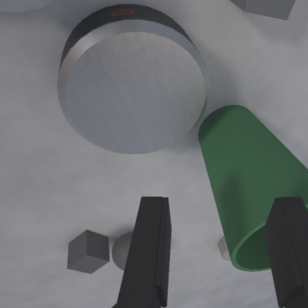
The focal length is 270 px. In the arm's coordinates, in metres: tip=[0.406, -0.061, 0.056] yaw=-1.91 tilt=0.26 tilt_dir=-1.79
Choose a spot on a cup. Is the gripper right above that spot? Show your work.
Cup: at (255, 182)
Going straight down, the gripper lands at: (173, 99)
Offset right in the picture ≈ 0.035 m
Offset up in the picture ≈ -0.030 m
Picture right, in the arm's axes = (cos(yaw), sin(yaw)) = (cos(-1.91), sin(-1.91)) = (-0.333, -0.943)
Picture up, in the arm's axes = (-sin(yaw), cos(yaw)) = (0.943, -0.333)
Move = offset right × picture right + offset up × picture up = 0.035 × (-0.333, -0.943) + (-0.030) × (0.943, -0.333) = (-0.040, -0.023) m
Goal = tip + move = (0.406, -0.061) + (-0.040, -0.023) = (0.366, -0.084) m
Length of the move = √((-0.040)² + (-0.023)²) = 0.046 m
Lined up (within 0.02 m)? 0.046 ≥ 0.02, so no
